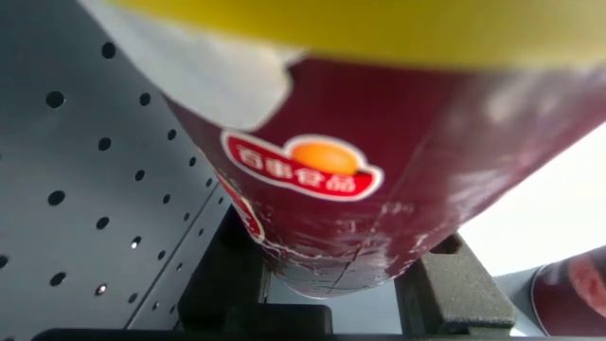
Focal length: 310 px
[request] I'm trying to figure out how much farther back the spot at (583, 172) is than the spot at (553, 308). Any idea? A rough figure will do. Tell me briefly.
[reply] 4 cm.
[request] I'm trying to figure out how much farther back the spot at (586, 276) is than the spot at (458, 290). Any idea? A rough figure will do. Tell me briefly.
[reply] 13 cm.
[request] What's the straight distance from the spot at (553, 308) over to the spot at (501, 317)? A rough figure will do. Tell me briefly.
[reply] Just about 19 cm.
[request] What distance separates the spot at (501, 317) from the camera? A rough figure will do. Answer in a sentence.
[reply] Its depth is about 7 cm.
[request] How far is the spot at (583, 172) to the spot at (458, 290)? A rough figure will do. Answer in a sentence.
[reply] That's roughly 26 cm.
